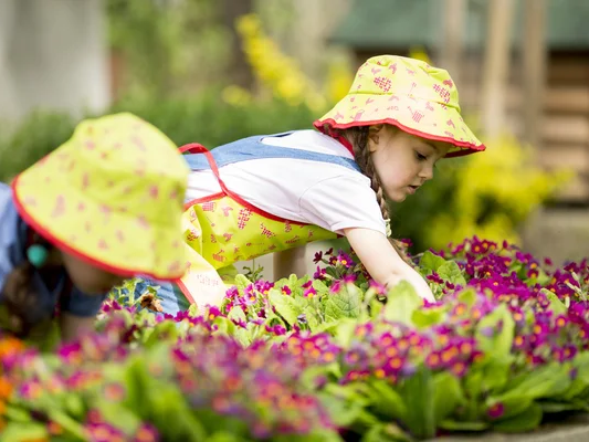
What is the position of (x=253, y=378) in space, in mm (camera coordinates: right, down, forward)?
(-87, 334, 2162)

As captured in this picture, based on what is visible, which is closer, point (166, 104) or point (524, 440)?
point (524, 440)

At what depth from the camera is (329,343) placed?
108 inches

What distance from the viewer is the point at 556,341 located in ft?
9.17

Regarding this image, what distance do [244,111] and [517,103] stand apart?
6354 mm

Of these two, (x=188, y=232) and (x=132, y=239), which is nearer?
(x=132, y=239)

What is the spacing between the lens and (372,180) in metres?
3.55

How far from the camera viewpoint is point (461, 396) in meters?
2.52

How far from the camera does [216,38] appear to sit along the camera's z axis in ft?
81.2

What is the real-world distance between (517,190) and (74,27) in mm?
5377

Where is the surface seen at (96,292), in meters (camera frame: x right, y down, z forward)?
(-0.51, 0.18, 2.64)

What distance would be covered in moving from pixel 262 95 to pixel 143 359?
1265cm

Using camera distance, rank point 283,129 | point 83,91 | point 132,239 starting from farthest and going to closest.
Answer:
point 83,91
point 283,129
point 132,239

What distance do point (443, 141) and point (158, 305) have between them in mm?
1130

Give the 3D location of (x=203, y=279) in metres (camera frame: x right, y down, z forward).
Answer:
(-0.32, 0.20, 3.56)

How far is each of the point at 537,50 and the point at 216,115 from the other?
378 centimetres

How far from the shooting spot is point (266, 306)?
3.44m

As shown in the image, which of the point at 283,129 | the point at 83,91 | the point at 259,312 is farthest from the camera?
the point at 83,91

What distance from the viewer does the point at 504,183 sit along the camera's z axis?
9186mm

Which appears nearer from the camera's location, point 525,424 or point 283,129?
point 525,424

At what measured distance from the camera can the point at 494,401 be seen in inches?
101

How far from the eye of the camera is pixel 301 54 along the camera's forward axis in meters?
29.2

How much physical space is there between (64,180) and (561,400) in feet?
4.78
